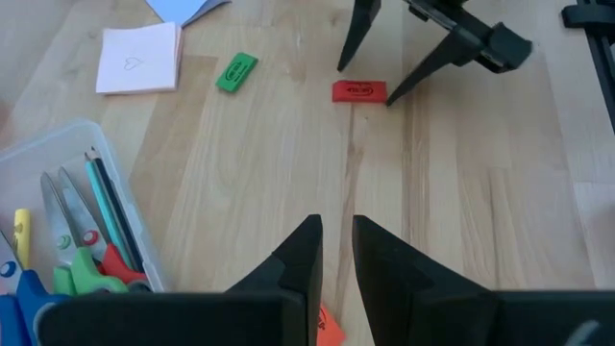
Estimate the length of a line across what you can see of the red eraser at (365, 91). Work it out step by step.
Physical size ≈ 5.0 cm
Opposite edges: (332, 91), (386, 91)
Size in pixels = 386 - 332 = 54 px
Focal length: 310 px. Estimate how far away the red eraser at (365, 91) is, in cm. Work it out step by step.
Depth = focal length · physical size / size in pixels = 310 · 5.0 / 54 = 28.7 cm
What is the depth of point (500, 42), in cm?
22.8
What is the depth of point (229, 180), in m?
0.27
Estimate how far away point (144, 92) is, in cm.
30.1
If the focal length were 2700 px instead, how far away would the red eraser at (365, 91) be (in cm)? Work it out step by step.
Depth = focal length · physical size / size in pixels = 2700 · 5.0 / 54 = 250.0 cm
